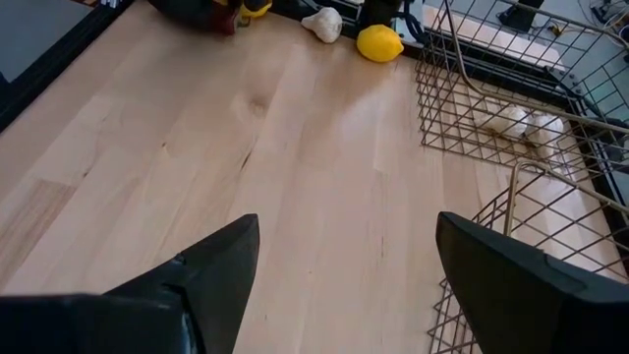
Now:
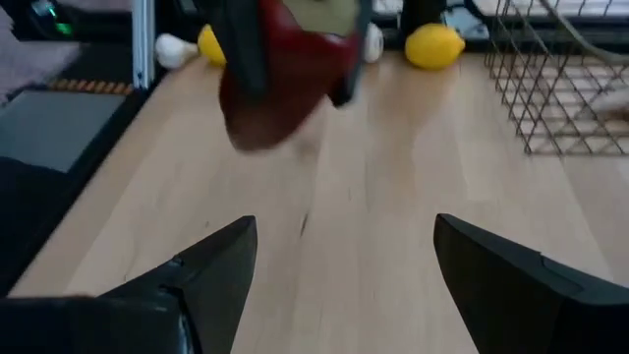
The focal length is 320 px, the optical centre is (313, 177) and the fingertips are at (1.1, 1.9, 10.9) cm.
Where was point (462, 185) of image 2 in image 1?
[372, 157]
